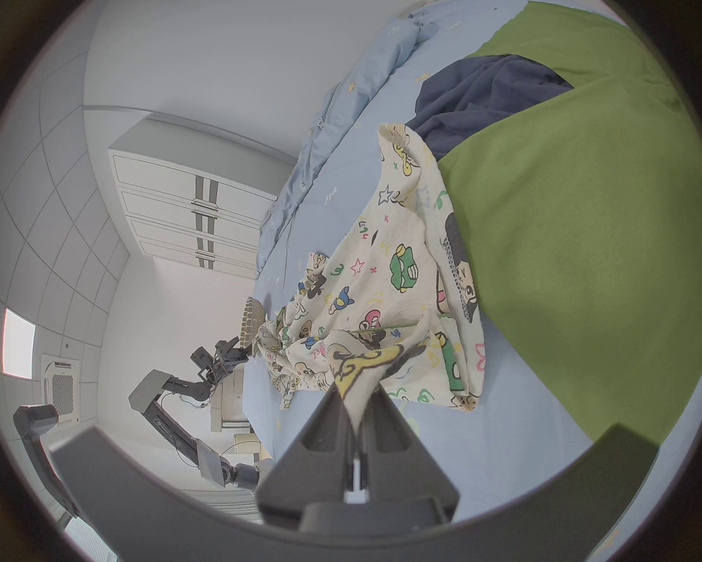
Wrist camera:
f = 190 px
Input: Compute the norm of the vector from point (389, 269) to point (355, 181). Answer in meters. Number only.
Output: 0.241
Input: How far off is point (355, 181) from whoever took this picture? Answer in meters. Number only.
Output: 0.349
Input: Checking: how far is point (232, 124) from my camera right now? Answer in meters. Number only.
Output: 1.122
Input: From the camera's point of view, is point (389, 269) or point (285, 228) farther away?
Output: point (285, 228)
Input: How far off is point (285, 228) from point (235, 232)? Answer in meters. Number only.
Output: 1.128
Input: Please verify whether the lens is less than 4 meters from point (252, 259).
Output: Yep.
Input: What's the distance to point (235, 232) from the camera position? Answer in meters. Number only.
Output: 1.605
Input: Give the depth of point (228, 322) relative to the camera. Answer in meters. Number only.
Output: 2.590
